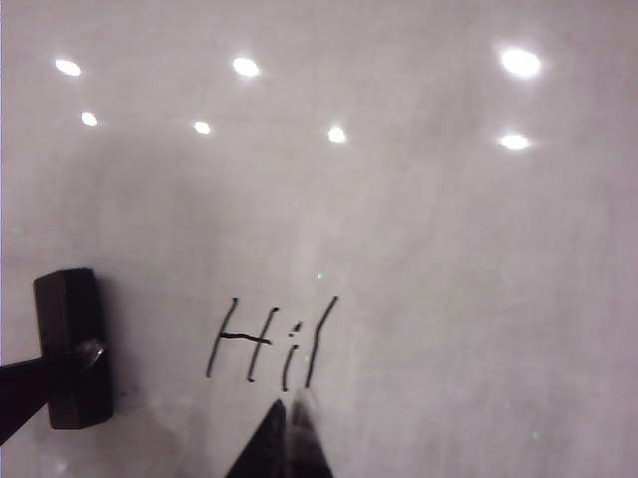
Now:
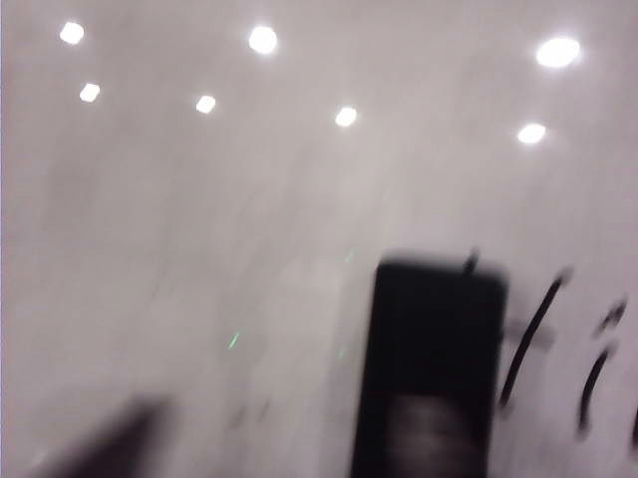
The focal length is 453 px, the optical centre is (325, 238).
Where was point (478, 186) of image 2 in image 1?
[242, 259]
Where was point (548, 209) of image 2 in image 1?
[272, 272]
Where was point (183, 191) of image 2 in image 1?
[99, 259]
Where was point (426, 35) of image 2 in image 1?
[218, 173]
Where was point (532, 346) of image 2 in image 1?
[265, 346]
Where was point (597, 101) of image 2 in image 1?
[293, 214]
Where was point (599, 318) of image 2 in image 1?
[293, 330]
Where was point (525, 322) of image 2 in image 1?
[262, 333]
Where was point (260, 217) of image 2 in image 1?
[139, 275]
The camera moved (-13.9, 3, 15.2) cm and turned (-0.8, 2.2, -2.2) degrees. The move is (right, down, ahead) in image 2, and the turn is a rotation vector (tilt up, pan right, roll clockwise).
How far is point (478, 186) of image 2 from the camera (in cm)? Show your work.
In image 1: (242, 259)
Lens distortion: small
Corrected for the turn = (242, 259) rotated by (0.8, -2.2, 2.2) degrees = (223, 249)
Parallax in x = 223 - 478 = -255 px
Pixels from centre = 223 - 325 = -102 px
Depth = (focal length * move right - pixels from centre * move ahead) / parallax = (453 * (-13.9) - (-102) * 15.2) / (-255) = (-6296.7 - (-1550.4)) / (-255) = -4746.3 / (-255) = 18.6 cm
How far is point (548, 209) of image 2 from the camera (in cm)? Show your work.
In image 1: (272, 272)
Lens distortion: small
Corrected for the turn = (272, 272) rotated by (0.8, -2.2, 2.2) degrees = (253, 263)
Parallax in x = 253 - 548 = -295 px
Pixels from centre = 253 - 325 = -72 px
Depth = (focal length * move right - pixels from centre * move ahead) / parallax = (453 * (-13.9) - (-72) * 15.2) / (-295) = (-6296.7 - (-1094.4)) / (-295) = -5202.3 / (-295) = 17.6 cm
